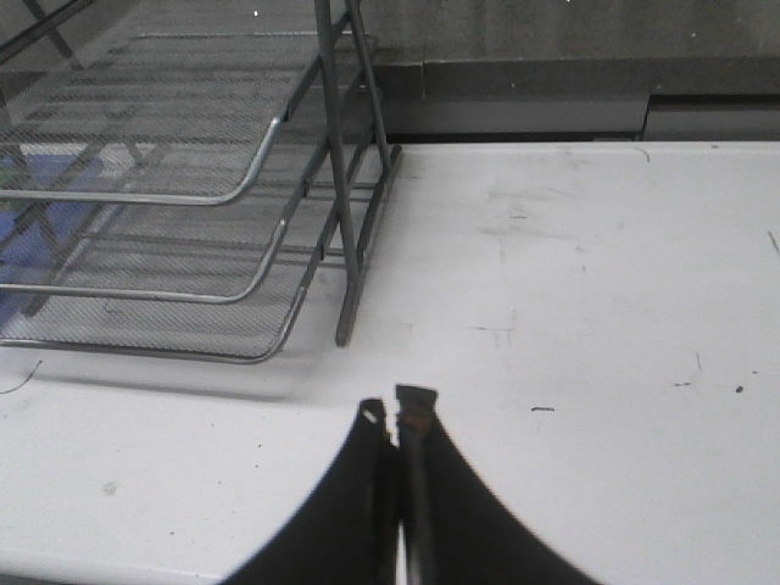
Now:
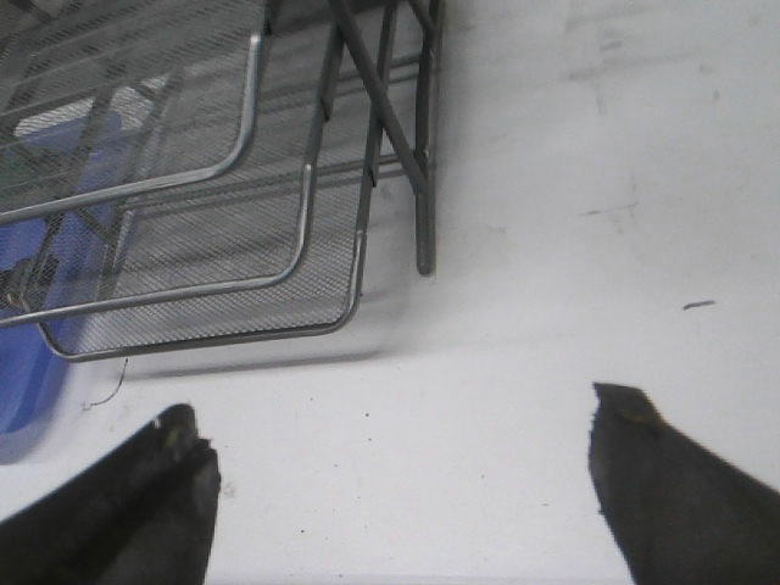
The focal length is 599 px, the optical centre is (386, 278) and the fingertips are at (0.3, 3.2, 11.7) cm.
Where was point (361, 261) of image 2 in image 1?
[297, 311]
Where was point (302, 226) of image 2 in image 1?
[264, 263]
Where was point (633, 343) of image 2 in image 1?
[489, 428]
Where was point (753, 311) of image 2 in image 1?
[580, 421]
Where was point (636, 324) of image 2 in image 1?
[495, 415]
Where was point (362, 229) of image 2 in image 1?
[304, 287]
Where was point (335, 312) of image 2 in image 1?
[261, 349]
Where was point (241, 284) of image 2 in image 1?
[194, 297]
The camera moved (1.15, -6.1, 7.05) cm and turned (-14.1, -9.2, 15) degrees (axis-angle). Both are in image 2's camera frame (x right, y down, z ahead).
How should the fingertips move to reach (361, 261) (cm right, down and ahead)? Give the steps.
Match in image 1: (297, 311)
Lens distortion: small
Corrected for the turn = (297, 311) rotated by (14.1, 9.2, -15) degrees = (385, 174)
Shift in y = 174 − 261 = -87 px
Pixels from centre = 174 − 278 = -104 px
Depth = (focal length × move down − pixels from centre × move ahead) ÷ shift = (599 × (-6.1) − (-104) × 7.05) ÷ (-87) = (-3653.9 − (-733.2)) ÷ (-87) = -2920.7 ÷ (-87) = 33.6 cm
Right of the camera = (x − centre x) × depth ÷ focal length = (361 − 386) × 33.6 ÷ 599 = -1.4 cm
Down from the camera = (y − centre y) × depth ÷ focal length = (261 − 278) × 33.6 ÷ 599 = -1.0 cm
From the fingertips = (right, down, depth) − fingertips = (-1.4, -1.0, 33.6) − (0.3, 3.2, 11.7) = (-1.7, -4.2, 21.9) cm
Between the fingers? no
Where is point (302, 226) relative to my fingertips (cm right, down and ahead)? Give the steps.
Match in image 1: (264, 263)
Lens distortion: small
Corrected for the turn = (264, 263) rotated by (14.1, 9.2, -15) degrees = (340, 135)
Shift in y = 135 − 226 = -91 px
Pixels from centre = 135 − 278 = -143 px
Depth = (focal length × move down − pixels from centre × move ahead) ÷ shift = (599 × (-6.1) − (-143) × 7.05) ÷ (-91) = (-3653.9 − (-1008.15)) ÷ (-91) = -2645.75 ÷ (-91) = 29.1 cm
Right of the camera = (x − centre x) × depth ÷ focal length = (302 − 386) × 29.1 ÷ 599 = -4.1 cm
Down from the camera = (y − centre y) × depth ÷ focal length = (226 − 278) × 29.1 ÷ 599 = -2.5 cm
From the fingertips = (right, down, depth) − fingertips = (-4.1, -2.5, 29.1) − (0.3, 3.2, 11.7) = (-4.4, -5.7, 17.4) cm
Between the fingers? no
